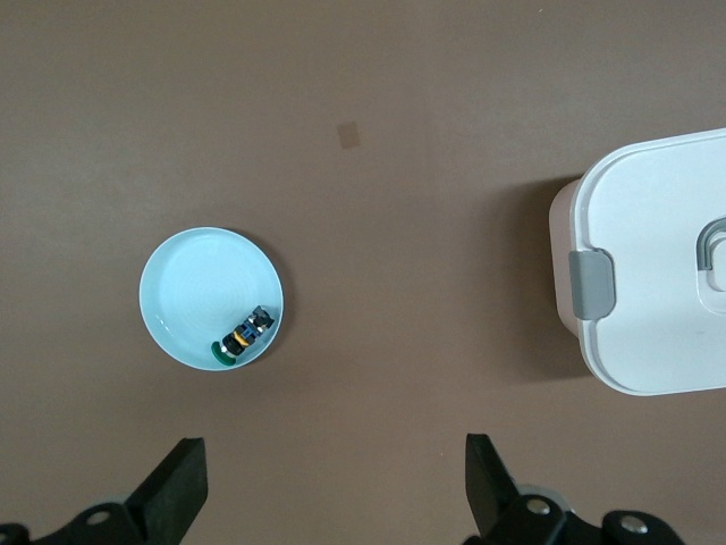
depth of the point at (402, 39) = 520 millimetres
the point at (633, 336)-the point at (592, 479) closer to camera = the point at (633, 336)
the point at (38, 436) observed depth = 611 millimetres
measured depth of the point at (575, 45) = 514 millimetres
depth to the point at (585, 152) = 531 millimetres
